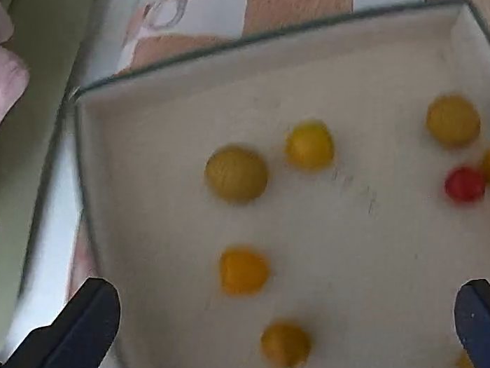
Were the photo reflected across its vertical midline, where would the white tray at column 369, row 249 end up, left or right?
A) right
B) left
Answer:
B)
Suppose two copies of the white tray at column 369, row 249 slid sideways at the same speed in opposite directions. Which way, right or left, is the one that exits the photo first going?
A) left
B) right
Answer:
B)
